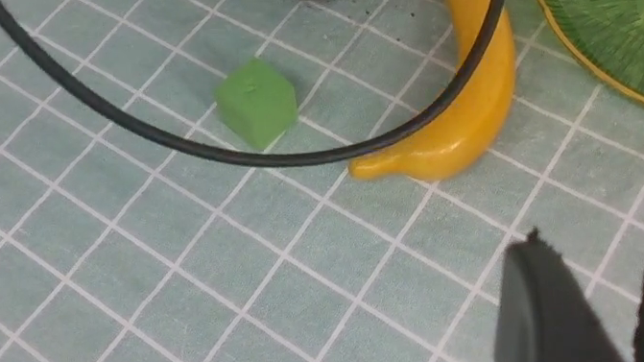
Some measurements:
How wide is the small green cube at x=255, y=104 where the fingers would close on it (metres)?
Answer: 0.048 m
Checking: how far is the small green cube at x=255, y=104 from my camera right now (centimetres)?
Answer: 50.6 cm
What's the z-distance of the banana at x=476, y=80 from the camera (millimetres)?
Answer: 498 mm
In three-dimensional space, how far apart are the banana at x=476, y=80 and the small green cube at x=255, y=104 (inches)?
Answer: 5.0 in
